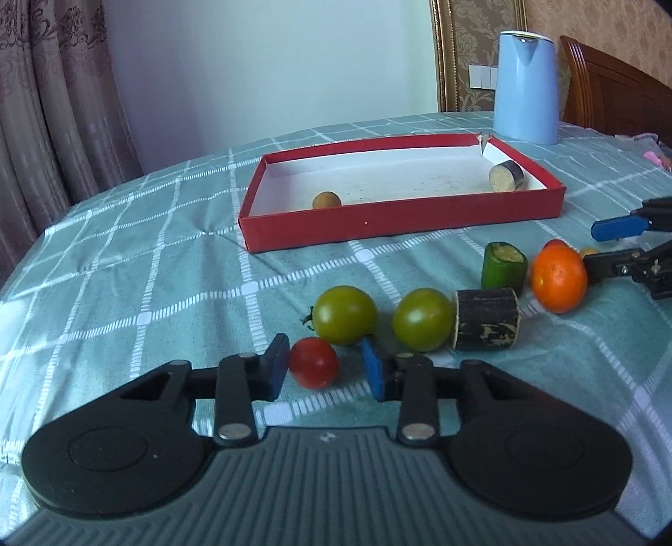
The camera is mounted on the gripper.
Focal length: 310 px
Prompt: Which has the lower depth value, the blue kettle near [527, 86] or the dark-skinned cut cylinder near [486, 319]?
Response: dark-skinned cut cylinder

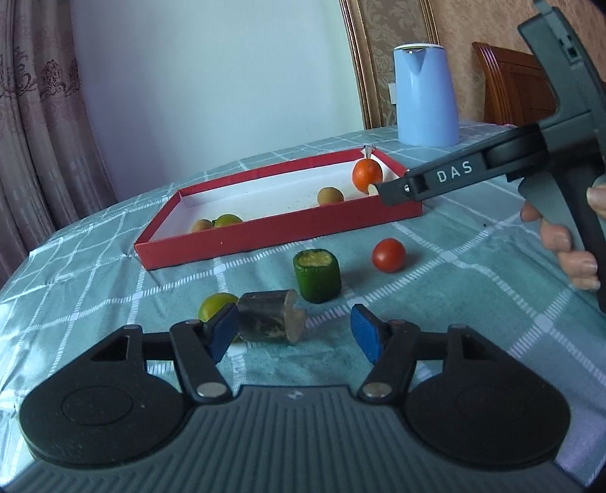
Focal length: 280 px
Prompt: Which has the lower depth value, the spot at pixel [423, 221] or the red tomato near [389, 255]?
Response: red tomato near [389, 255]

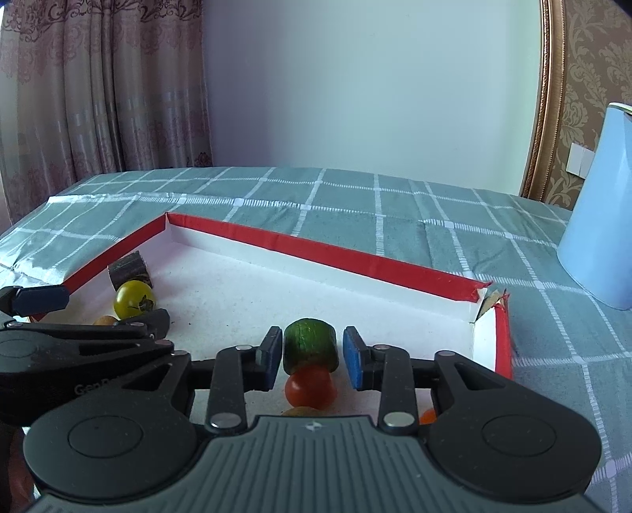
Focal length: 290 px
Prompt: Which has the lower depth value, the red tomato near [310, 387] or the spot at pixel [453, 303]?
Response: red tomato near [310, 387]

